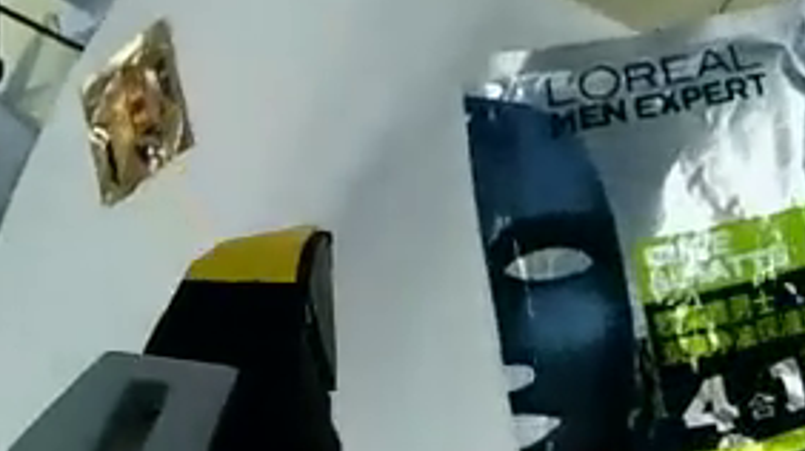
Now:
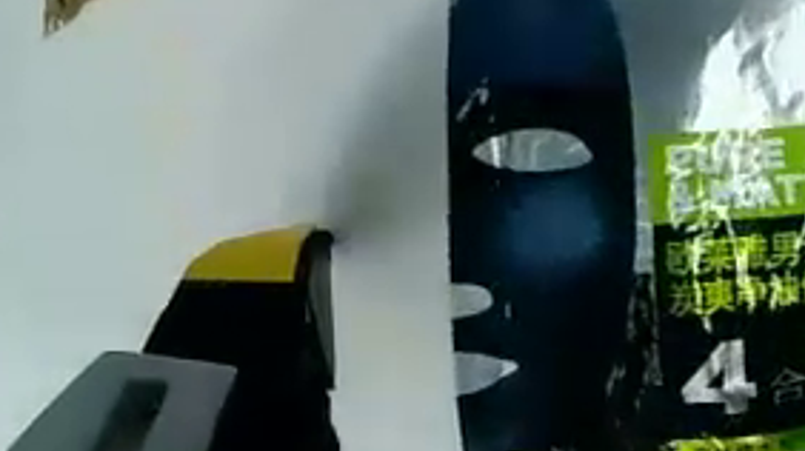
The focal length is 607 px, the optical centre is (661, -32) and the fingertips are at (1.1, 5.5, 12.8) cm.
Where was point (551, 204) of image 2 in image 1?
[567, 299]
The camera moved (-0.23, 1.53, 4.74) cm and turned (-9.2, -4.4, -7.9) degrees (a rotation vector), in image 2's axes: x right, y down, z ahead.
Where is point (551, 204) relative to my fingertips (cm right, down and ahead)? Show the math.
Match in image 1: (567, 299)
Lens distortion: too large to triangulate
Depth ~ 11.1 cm
Right of the camera ~ -2.2 cm
Down from the camera ~ 4.6 cm
From the fingertips = (right, down, depth) - fingertips = (-2.2, 4.6, 11.1) - (1.1, 5.5, 12.8) = (-3.3, -0.9, -1.7) cm
Between the fingers? maybe
